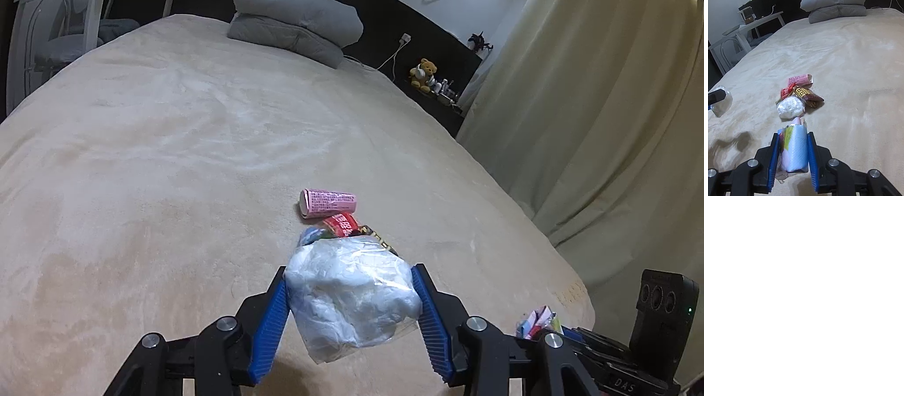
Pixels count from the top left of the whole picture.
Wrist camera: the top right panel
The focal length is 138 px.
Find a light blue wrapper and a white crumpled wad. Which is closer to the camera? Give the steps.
Light blue wrapper: at (797, 147), depth: about 9.9 cm
White crumpled wad: at (790, 108), depth: about 28.9 cm
Compare the depths: 9.9 < 28.9
Closer: light blue wrapper
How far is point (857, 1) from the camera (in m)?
0.92
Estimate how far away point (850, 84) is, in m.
0.31
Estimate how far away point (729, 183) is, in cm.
6.3
